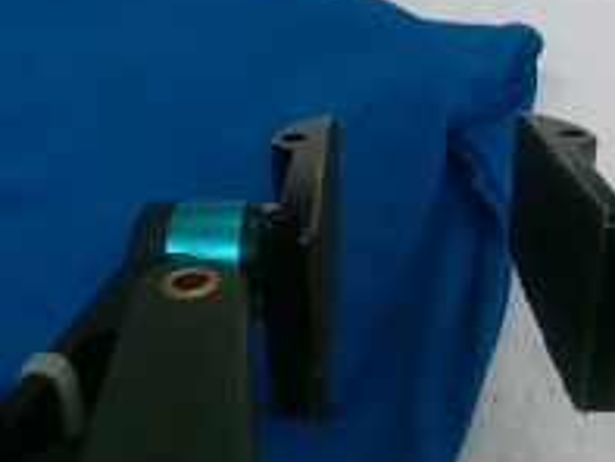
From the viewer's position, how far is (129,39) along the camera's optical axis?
19.6cm

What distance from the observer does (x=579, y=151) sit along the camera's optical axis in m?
0.093

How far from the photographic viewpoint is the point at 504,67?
16.1 centimetres

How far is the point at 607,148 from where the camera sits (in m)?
0.160

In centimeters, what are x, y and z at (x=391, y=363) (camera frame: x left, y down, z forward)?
(-1.6, 2.5, 13.0)

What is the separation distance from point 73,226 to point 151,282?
0.106 m

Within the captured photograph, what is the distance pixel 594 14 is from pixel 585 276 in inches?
5.08

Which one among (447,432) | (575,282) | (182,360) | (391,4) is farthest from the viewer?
(391,4)

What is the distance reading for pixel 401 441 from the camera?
119 millimetres

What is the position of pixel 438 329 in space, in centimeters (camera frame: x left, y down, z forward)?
(-2.5, 1.9, 13.1)

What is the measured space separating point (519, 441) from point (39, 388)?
3.78 inches

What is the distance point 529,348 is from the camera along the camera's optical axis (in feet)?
0.446

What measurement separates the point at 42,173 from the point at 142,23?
0.170ft

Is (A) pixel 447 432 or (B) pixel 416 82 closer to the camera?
(A) pixel 447 432

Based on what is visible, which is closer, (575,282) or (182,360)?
(182,360)

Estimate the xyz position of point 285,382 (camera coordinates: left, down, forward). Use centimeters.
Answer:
(0.2, 1.9, 8.7)

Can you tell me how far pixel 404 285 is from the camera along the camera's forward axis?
140 mm

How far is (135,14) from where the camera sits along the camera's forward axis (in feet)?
0.652

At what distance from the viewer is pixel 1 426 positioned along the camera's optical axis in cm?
5.9

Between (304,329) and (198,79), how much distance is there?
11.8 centimetres

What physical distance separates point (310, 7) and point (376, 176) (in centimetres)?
6.1

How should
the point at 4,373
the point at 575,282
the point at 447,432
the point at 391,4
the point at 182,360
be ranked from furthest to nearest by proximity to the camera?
the point at 391,4 > the point at 4,373 > the point at 447,432 > the point at 575,282 > the point at 182,360

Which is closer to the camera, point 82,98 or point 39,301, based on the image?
point 39,301
